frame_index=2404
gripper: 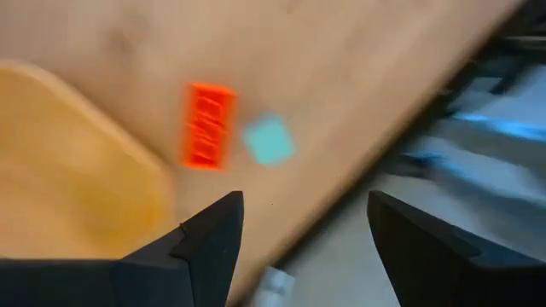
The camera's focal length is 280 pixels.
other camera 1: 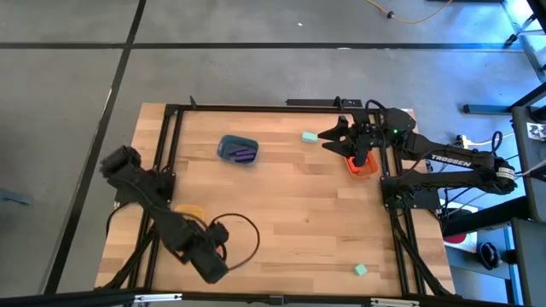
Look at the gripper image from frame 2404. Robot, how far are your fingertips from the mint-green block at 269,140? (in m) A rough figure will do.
0.11
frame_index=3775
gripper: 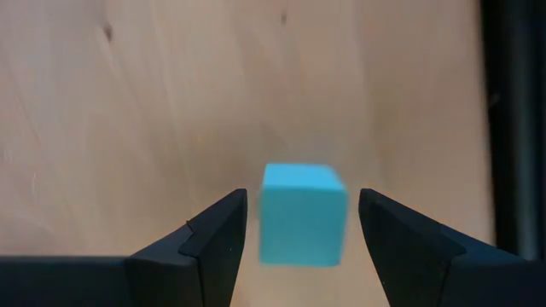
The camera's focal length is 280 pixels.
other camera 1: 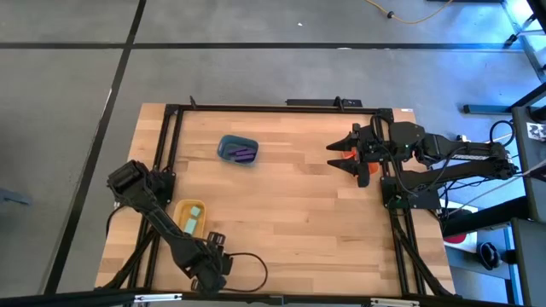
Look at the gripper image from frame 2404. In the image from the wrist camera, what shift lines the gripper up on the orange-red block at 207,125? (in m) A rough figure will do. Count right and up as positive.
(-0.06, 0.01)
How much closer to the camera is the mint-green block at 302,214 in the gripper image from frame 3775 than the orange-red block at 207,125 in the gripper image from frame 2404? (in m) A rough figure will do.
0.11
